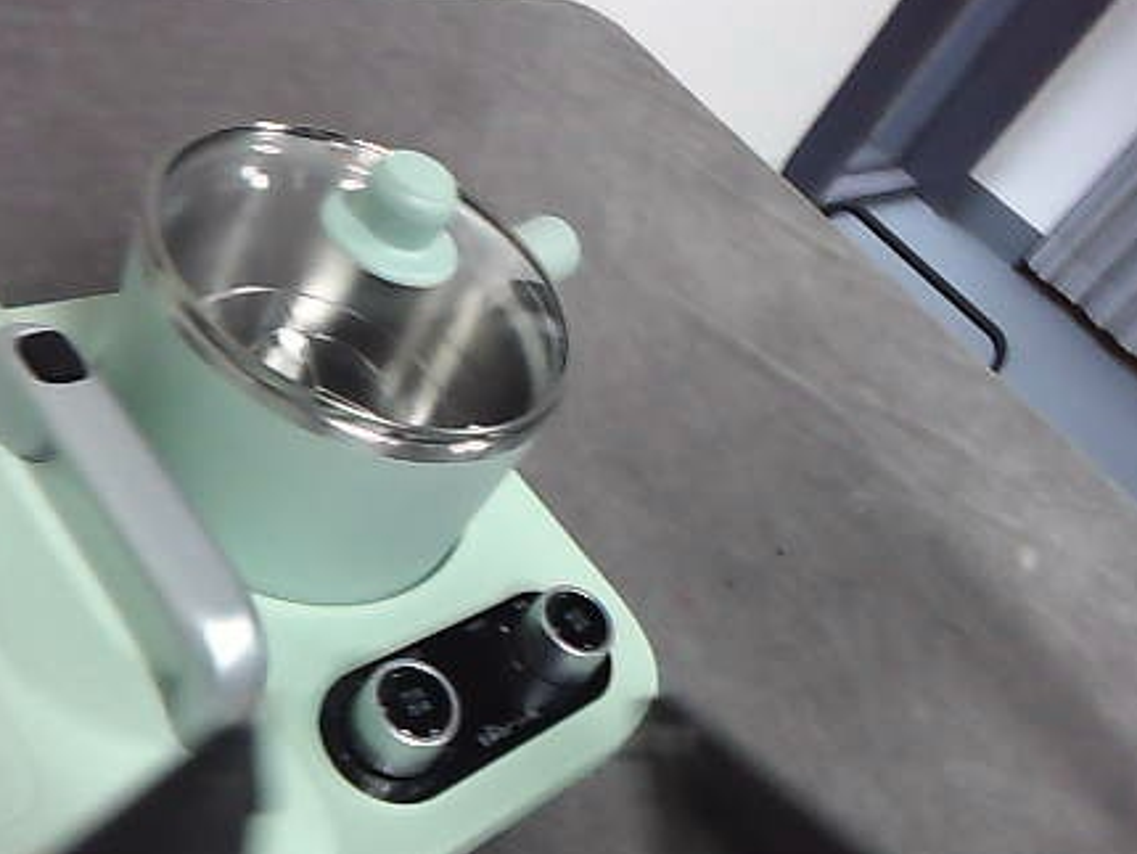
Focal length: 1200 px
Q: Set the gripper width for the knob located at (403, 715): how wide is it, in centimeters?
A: 3.7
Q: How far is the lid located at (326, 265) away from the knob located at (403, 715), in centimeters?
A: 15.6
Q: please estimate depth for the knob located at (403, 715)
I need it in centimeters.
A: 38.2
